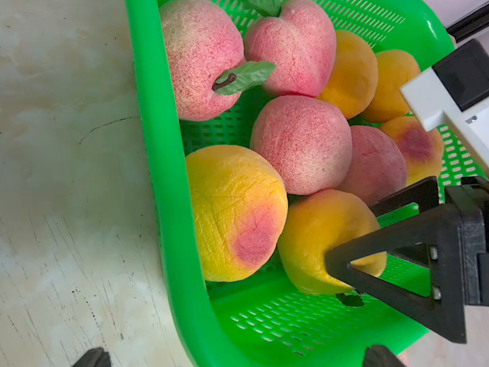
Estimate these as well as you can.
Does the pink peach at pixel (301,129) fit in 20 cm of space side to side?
Yes
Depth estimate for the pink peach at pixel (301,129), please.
22.9 cm
